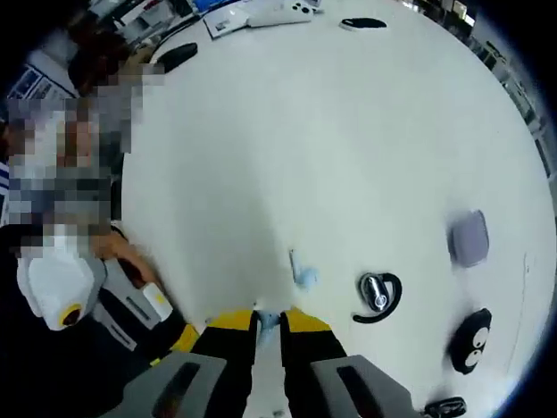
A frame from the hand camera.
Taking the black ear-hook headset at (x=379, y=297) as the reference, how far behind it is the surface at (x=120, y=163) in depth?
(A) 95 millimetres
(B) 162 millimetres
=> (A)
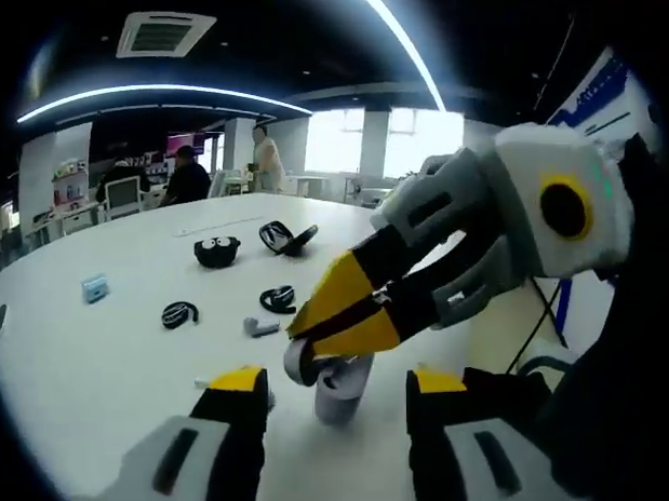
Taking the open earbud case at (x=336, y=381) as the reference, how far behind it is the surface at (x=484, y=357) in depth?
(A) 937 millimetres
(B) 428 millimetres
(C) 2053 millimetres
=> (A)
